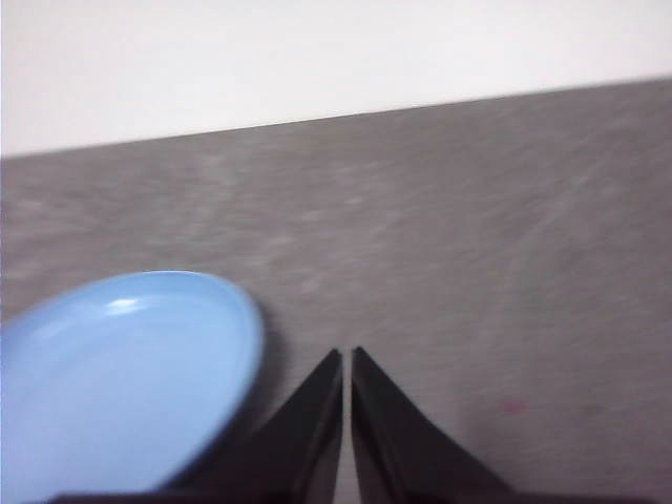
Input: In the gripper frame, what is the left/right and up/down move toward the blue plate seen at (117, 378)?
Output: left by 143 mm, then down by 111 mm
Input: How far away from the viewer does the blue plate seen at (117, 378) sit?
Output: 299 mm
